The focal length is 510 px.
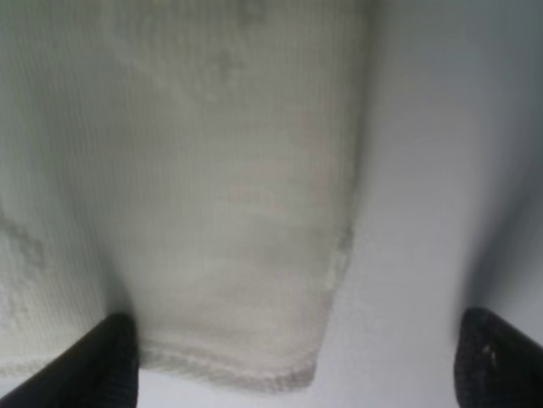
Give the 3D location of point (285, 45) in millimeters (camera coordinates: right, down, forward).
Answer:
(3, -28, 94)

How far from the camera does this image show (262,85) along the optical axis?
9.7 cm

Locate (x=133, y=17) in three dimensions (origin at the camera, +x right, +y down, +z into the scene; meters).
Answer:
(-0.024, -0.033, 0.093)

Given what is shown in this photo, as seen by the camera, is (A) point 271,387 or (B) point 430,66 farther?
(A) point 271,387

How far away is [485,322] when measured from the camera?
9.8cm

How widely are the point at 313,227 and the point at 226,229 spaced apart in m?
0.02

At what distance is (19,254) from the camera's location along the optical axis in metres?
0.11

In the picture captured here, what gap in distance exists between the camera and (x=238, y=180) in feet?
0.34

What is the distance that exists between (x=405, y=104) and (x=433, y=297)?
0.145 feet

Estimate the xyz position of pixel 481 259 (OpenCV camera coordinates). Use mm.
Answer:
(45, 12, 110)

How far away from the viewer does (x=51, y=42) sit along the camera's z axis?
95 millimetres

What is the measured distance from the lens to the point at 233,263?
0.370 ft

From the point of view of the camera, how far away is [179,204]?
0.11 metres

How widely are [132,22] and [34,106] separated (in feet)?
0.08

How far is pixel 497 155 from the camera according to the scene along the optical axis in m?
0.10

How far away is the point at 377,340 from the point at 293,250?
0.03 metres

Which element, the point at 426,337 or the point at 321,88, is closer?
the point at 321,88

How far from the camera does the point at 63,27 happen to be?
9.4 centimetres

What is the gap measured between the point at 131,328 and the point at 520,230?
0.09 m

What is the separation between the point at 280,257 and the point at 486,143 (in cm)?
4.7

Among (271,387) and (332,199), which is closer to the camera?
(332,199)
